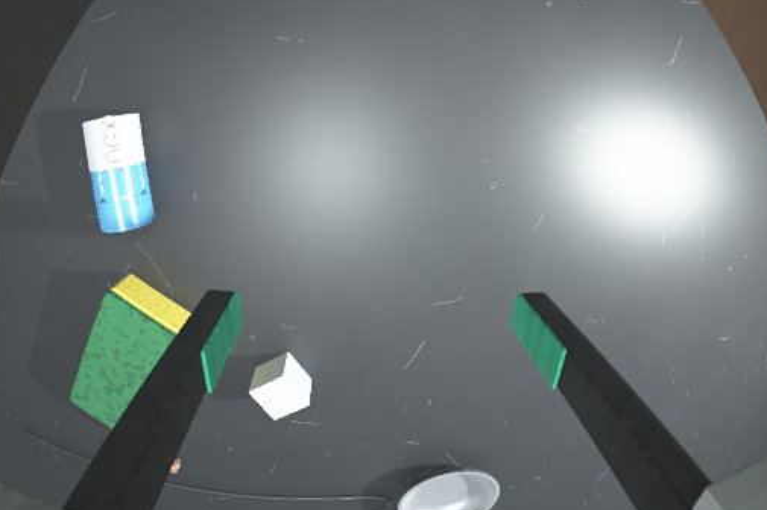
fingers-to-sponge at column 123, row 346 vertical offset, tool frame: 6.7 centimetres down
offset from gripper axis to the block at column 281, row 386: 5.2 centimetres left and 9.1 centimetres down
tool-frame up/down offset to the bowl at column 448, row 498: 24.7 centimetres down
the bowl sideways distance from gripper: 7.2 centimetres right
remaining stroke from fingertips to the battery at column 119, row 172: 6.8 centimetres
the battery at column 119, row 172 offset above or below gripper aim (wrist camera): 3.9 centimetres up
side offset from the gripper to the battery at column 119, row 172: 13.1 centimetres left
